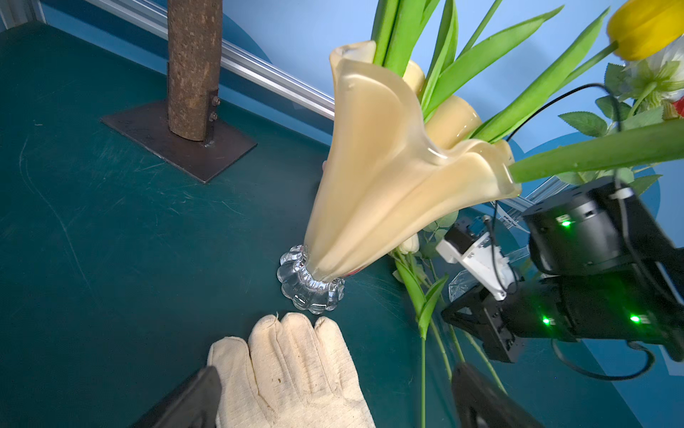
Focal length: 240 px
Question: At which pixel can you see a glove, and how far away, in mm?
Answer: (x=289, y=370), 219 millimeters

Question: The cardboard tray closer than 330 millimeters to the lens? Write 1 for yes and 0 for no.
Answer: cardboard tray not visible

